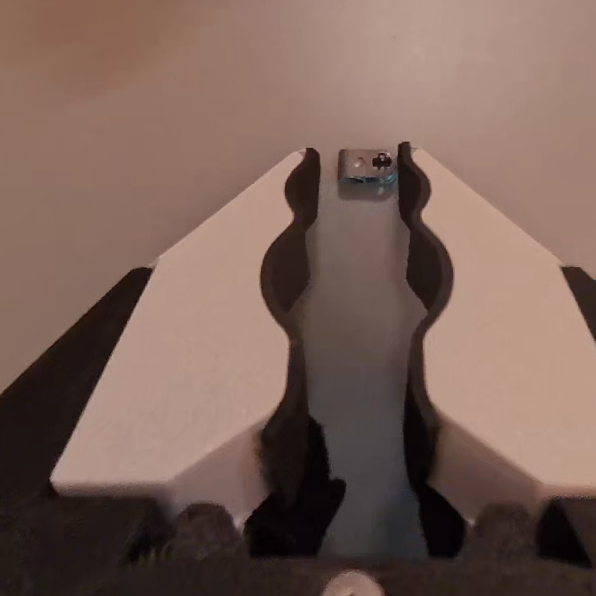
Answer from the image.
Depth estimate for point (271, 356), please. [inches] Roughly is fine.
About 3 in.
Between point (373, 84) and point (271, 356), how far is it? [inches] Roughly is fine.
About 4 in.
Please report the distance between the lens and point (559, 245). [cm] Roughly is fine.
About 14 cm.
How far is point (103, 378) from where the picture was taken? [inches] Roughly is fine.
About 3 in.
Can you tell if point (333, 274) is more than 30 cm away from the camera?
No.
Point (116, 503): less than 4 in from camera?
Yes.
